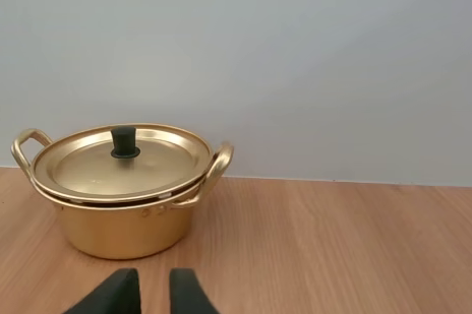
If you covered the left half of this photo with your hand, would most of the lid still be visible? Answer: no
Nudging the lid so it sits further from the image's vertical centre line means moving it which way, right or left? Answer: left
